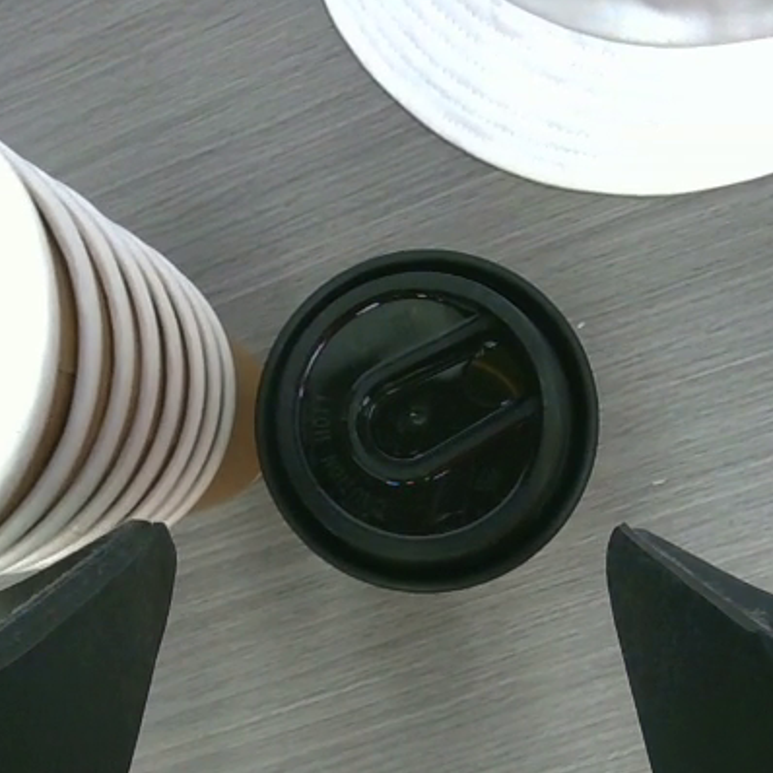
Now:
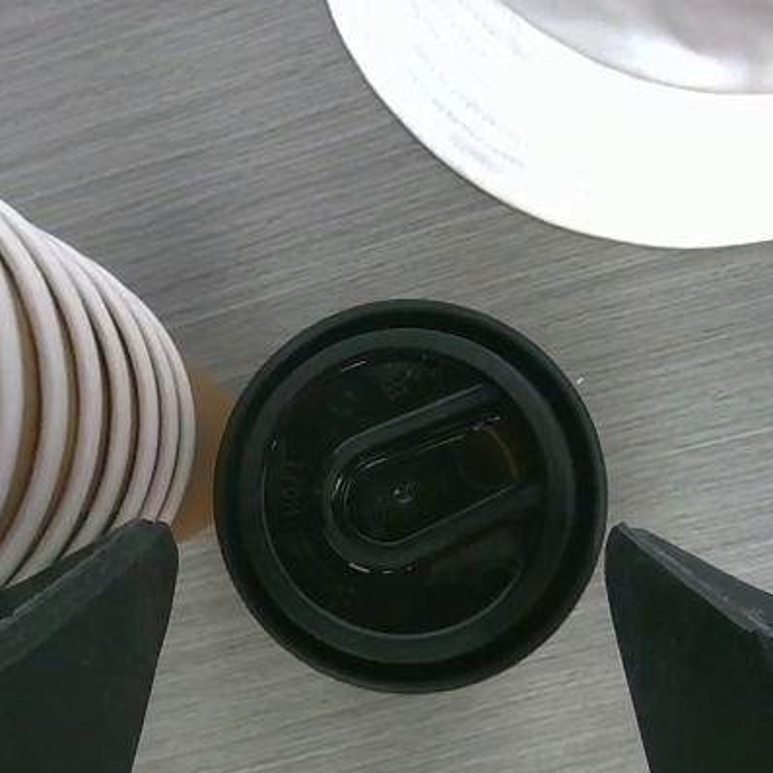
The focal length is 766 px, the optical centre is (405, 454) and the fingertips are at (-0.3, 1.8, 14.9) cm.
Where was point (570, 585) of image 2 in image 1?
[570, 487]
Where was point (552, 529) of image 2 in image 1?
[549, 436]
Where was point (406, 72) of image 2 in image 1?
[400, 58]
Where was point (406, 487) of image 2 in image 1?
[420, 410]
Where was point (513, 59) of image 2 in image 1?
[496, 35]
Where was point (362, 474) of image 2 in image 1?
[381, 402]
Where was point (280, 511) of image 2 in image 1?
[314, 439]
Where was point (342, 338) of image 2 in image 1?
[356, 286]
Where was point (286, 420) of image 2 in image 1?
[313, 361]
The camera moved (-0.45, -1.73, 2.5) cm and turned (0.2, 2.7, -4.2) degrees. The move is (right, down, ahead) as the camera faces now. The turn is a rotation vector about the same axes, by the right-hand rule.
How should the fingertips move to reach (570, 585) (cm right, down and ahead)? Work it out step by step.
In image 1: (570, 487)
Lens distortion: small
With the camera's turn undone = (570, 487) rotated by (-0.2, -2.7, 4.2) degrees = (530, 500)
Parallax in y = 500 − 585 = -85 px
Pixels from centre = 500 − 454 = 46 px
Depth = (focal length × move down − pixels from centre × move ahead) / parallax = (766 × (-1.73) − 46 × 2.5) / (-85) = (-1325.18 − 115) / (-85) = -1440.18 / (-85) = 16.9 cm
Right of the camera = (x − centre x) × depth / focal length = (570 − 405) × 16.9 / 766 = 3.6 cm
Down from the camera = (y − centre y) × depth / focal length = (585 − 454) × 16.9 / 766 = 2.9 cm
Offset = (right, down, depth) − fingertips = (3.6, 2.9, 16.9) − (-0.3, 1.8, 14.9) = (3.9, 1.1, 2.0) cm
Between the fingers? no
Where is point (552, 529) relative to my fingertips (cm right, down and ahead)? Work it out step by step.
In image 1: (549, 436)
Lens distortion: small
With the camera's turn undone = (549, 436) rotated by (-0.2, -2.7, 4.2) degrees = (513, 448)
Parallax in y = 448 − 529 = -81 px
Pixels from centre = 448 − 454 = -6 px
Depth = (focal length × move down − pixels from centre × move ahead) / parallax = (766 × (-1.73) − (-6) × 2.5) / (-81) = (-1325.18 − (-15)) / (-81) = -1310.18 / (-81) = 16.2 cm
Right of the camera = (x − centre x) × depth / focal length = (552 − 405) × 16.2 / 766 = 3.1 cm
Down from the camera = (y − centre y) × depth / focal length = (529 − 454) × 16.2 / 766 = 1.6 cm
Offset = (right, down, depth) − fingertips = (3.1, 1.6, 16.2) − (-0.3, 1.8, 14.9) = (3.4, -0.2, 1.3) cm
Between the fingers? maybe
